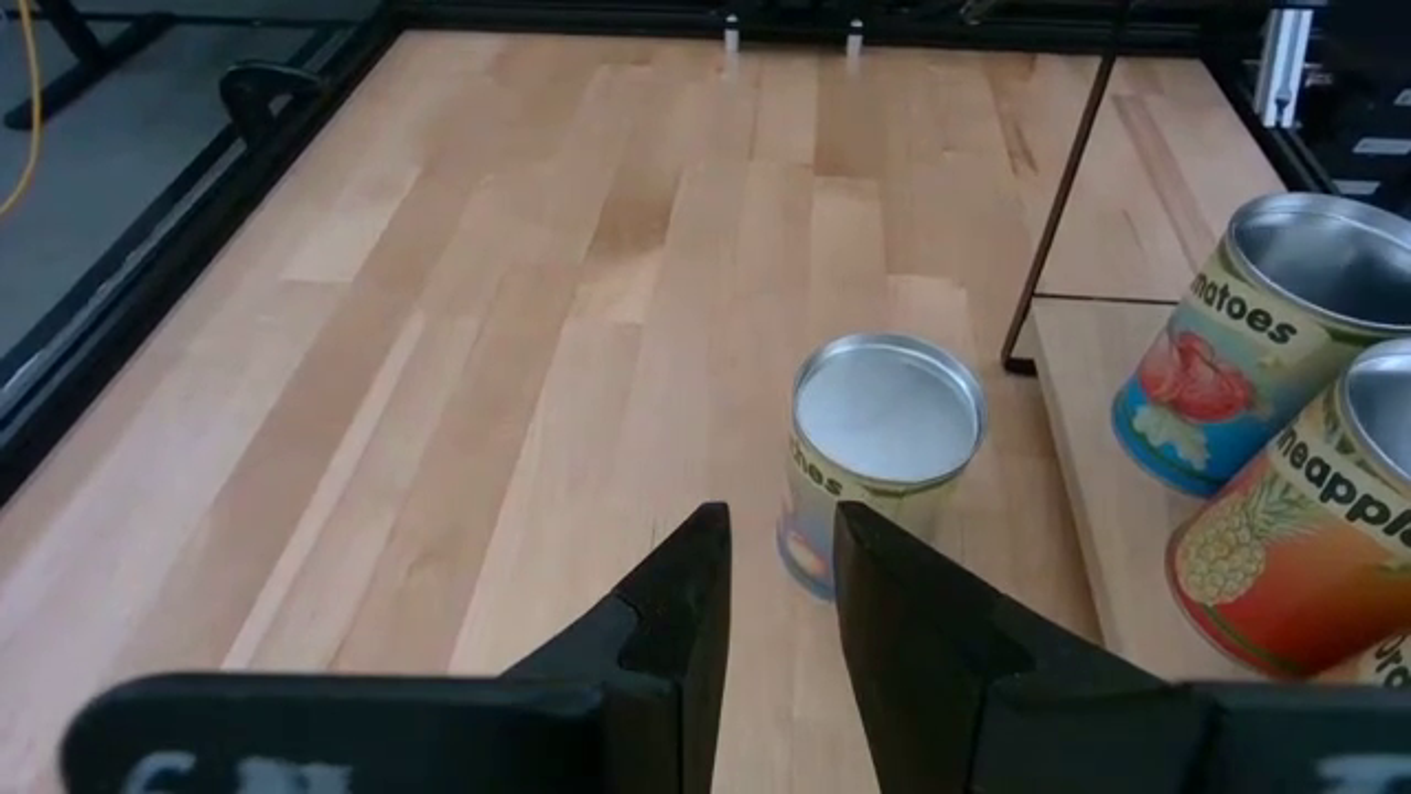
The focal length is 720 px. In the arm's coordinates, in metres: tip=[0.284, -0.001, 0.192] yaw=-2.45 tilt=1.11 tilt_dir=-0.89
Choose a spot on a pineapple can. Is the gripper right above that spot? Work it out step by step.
Pineapple can: pixel (1290, 552)
Where the gripper would land: below the image
Offset right in the image ≈ 0.163 m
Offset up in the image ≈ 0.052 m
Image right, in the arm's axes = (cos(yaw), sin(yaw)) = (cos(-2.45), sin(-2.45)) = (-0.770, -0.638)
Image up, in the arm's axes = (-sin(yaw), cos(yaw)) = (0.638, -0.770)
Move = offset right · image right + offset up · image up = 0.163 · (-0.770, -0.638) + 0.052 · (0.638, -0.770) = (-0.092, -0.144) m
Target = tip + move = (0.284, -0.001) + (-0.092, -0.144) = (0.192, -0.145) m
Length of the move = √((-0.092)² + (-0.144)²) = 0.171 m
Lined up (within 0.02 m)? 0.171 ≥ 0.02, so no
